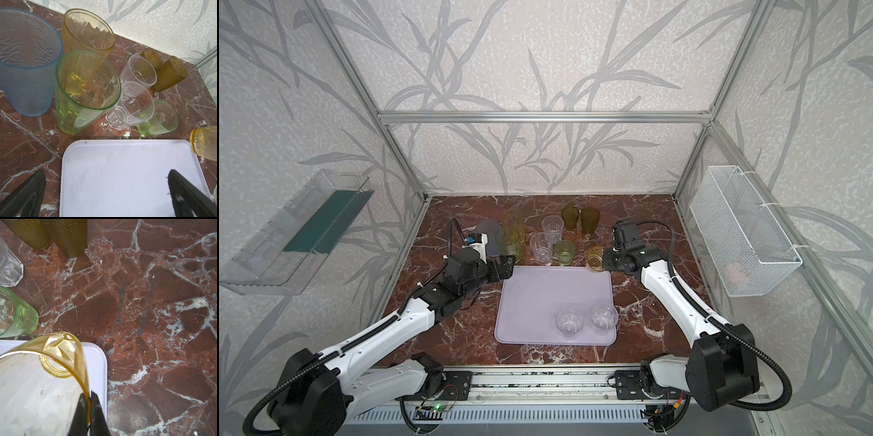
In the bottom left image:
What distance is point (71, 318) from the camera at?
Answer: It's roughly 9.3 inches from the lens.
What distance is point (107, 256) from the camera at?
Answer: It's roughly 9.9 inches from the lens.
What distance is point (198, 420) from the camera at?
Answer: It's roughly 8.9 inches from the lens.
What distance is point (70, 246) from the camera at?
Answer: It's roughly 8.3 inches from the lens.
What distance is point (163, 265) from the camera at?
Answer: It's roughly 9.9 inches from the lens.
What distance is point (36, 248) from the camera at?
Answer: It's roughly 9.6 inches from the lens.
